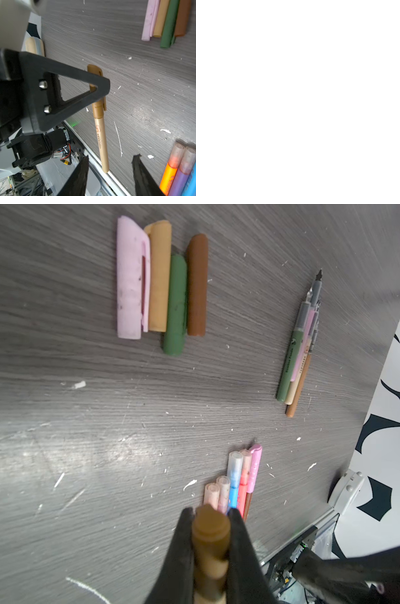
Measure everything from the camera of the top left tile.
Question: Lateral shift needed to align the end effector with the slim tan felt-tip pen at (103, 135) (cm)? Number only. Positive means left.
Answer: 1

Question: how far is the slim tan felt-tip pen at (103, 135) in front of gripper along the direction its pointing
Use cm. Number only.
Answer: 4

